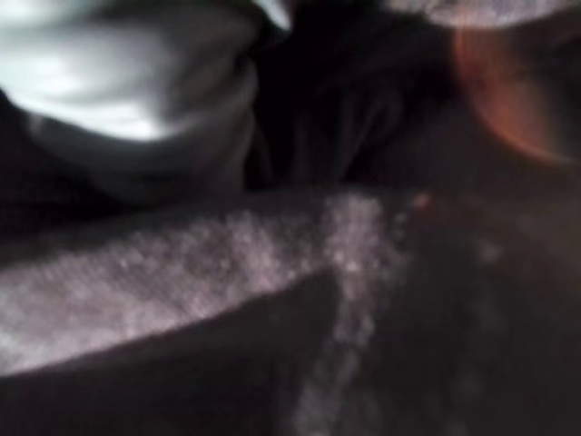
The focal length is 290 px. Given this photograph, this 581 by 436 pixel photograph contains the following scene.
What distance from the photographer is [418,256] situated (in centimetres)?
6.6

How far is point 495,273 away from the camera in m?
0.064

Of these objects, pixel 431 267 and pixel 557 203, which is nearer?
pixel 431 267

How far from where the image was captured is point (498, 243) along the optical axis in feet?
0.226

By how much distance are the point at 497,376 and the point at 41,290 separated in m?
0.085

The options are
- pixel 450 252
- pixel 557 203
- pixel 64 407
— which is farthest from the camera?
pixel 557 203

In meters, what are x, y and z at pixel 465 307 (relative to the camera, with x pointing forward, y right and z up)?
(0.060, 0.039, -0.016)

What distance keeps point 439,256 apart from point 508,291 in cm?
1.5

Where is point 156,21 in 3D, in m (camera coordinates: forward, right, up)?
(0.047, -0.020, 0.035)

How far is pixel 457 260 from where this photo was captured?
6.5 cm

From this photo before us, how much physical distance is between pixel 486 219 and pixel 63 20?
0.327 ft

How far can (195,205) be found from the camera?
0.197 feet

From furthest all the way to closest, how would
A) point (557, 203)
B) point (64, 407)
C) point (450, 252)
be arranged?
point (557, 203) → point (450, 252) → point (64, 407)

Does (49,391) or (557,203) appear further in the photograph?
(557,203)

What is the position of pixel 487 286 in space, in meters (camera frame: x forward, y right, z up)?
(0.063, 0.046, -0.012)

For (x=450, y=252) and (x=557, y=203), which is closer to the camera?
(x=450, y=252)

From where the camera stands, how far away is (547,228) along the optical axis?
11.1cm

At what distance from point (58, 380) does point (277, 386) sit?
38 millimetres

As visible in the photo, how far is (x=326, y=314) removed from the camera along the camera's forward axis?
0.060 m

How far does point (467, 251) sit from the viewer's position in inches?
2.62

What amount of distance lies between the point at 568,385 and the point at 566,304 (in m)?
0.019

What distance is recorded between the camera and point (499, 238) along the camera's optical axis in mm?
70
